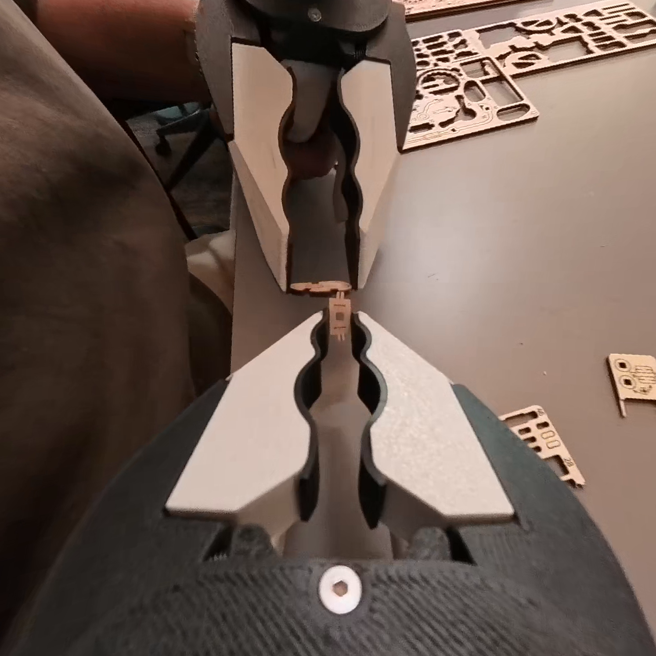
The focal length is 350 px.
pixel (66, 352) depth estimate (meters)	0.161
the small notched wooden connector located at (339, 317) depth estimate (meters)	0.153
pixel (212, 115) depth estimate (meters)	0.195
pixel (632, 345) depth estimate (meters)	0.178
pixel (214, 185) depth estimate (meters)	1.446
pixel (282, 306) depth estimate (meters)	0.217
measured depth of pixel (472, 226) (meters)	0.232
